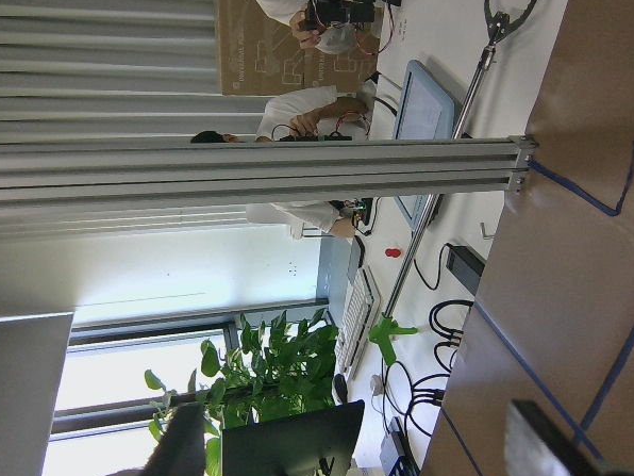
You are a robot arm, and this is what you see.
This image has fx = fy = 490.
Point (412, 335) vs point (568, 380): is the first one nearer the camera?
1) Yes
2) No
2
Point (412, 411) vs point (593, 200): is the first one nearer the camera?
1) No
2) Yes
1
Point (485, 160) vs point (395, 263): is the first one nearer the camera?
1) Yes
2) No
1
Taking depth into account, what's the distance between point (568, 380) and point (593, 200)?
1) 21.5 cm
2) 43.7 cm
1
